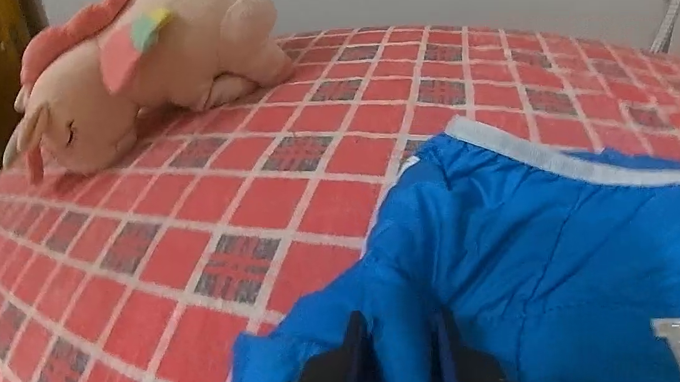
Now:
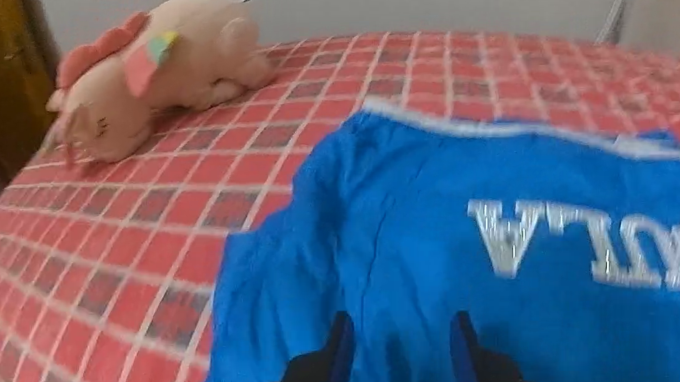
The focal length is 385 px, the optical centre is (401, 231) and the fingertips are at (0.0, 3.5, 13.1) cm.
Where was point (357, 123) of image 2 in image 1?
[444, 158]
